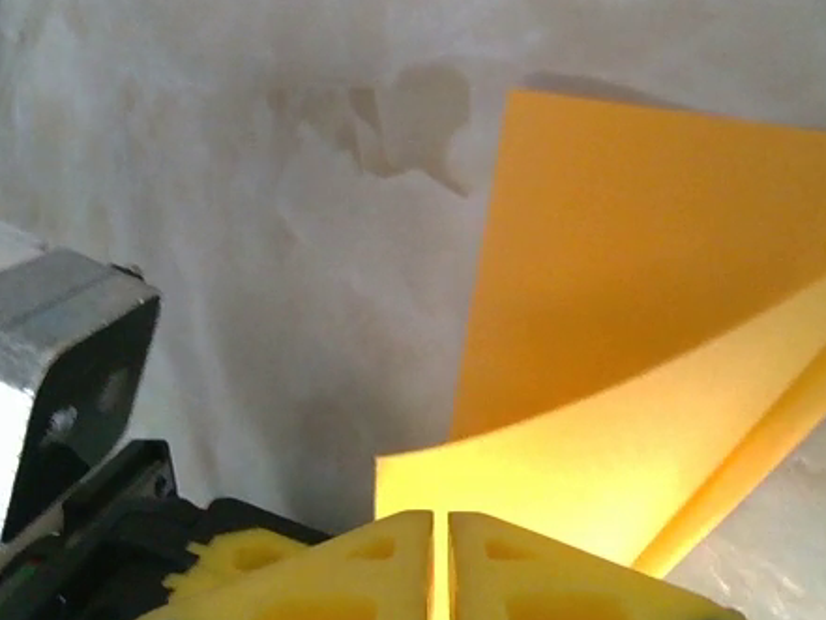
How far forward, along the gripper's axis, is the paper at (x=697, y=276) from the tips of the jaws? Around 4.0 cm to go.
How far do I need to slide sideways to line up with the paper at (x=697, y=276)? Approximately 4.2 cm to the right.
